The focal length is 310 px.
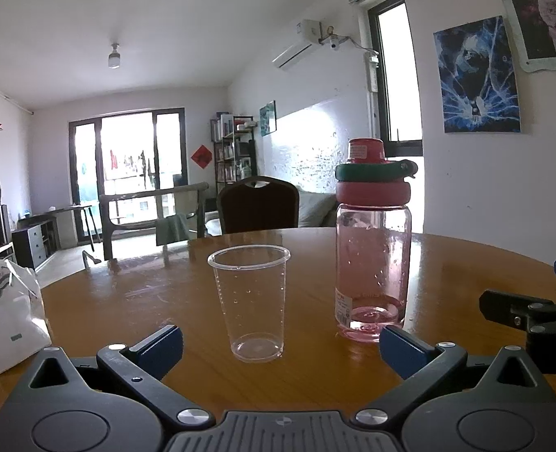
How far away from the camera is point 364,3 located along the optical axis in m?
1.86

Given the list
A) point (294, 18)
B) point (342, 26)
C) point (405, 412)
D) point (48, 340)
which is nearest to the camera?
point (405, 412)

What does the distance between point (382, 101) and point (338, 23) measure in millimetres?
862

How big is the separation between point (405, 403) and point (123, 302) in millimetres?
408

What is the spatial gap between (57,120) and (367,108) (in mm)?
4388

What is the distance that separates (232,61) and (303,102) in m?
1.70

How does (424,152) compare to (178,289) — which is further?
(424,152)

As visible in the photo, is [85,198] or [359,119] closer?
[359,119]

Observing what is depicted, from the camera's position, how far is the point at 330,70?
2.41 m

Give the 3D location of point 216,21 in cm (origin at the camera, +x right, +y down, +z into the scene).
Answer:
(-66.9, -220.4, 273.1)

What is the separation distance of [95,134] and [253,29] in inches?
110.29

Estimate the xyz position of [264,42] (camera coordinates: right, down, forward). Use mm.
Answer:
(-187, -2299, 3361)

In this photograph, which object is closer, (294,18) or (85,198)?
(294,18)

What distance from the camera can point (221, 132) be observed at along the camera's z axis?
14.729 ft

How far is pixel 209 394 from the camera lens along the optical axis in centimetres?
20.9

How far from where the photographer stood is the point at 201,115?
4718 millimetres

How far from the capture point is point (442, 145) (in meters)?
1.50

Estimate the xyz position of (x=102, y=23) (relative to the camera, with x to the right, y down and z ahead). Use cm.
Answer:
(-174.6, -207.3, 219.8)

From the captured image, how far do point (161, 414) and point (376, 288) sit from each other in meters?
0.23

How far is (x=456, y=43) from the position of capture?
123.1 cm

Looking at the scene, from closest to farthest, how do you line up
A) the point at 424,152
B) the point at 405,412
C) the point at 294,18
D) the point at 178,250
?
the point at 405,412, the point at 178,250, the point at 424,152, the point at 294,18

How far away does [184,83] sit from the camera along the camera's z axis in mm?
4412

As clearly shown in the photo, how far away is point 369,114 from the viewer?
2113 millimetres
